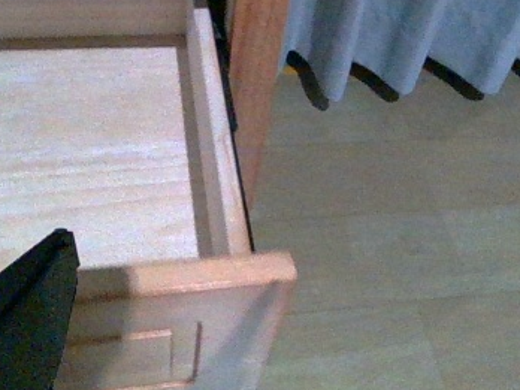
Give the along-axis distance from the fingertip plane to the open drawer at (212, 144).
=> Roughly 209 mm.
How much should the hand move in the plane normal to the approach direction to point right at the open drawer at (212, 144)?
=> 39 mm left / 111 mm down.
